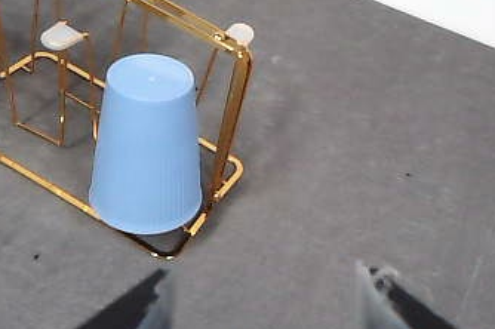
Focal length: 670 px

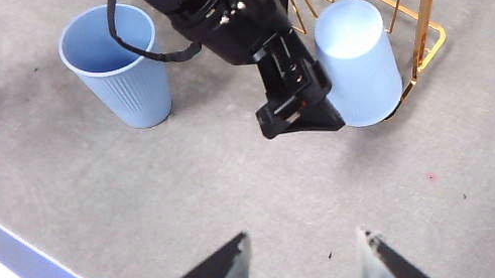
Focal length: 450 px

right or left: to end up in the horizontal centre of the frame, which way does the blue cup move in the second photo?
left

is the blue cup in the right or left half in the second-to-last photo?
left

